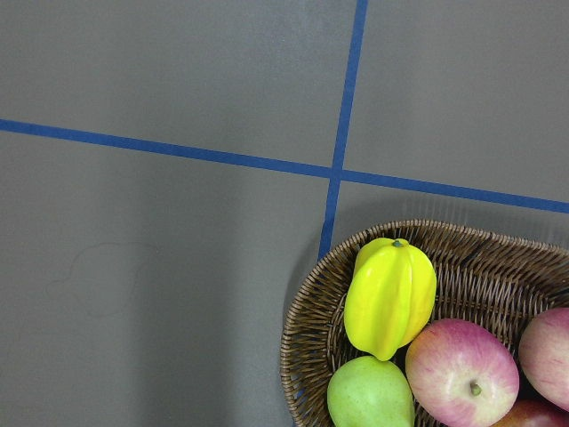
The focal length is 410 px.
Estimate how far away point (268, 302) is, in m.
0.384
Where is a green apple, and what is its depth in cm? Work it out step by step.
Pixel: (370, 395)
Edge pixels: (327, 391), (411, 391)
Apparent size = 411 − 327 = 84 px
Actual size ≈ 6.9 cm
Depth = focal length × actual size / apparent size = 410 × 6.9 / 84 = 33.7 cm
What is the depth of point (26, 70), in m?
0.377
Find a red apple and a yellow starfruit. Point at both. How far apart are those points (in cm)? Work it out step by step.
Red apple: pixel (463, 377), depth ≈ 30.8 cm
Yellow starfruit: pixel (389, 298), depth ≈ 31.1 cm
Difference across the image ≈ 8.1 cm
Depth difference = 31.1 − 30.8 = 0.3 cm
Total distance = √(difference across the image² + depth difference²) = √(8.1² + 0.3²) = 8.1 cm
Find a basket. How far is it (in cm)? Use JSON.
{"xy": [496, 279], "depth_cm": 37.4}
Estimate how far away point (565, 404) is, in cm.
31.1
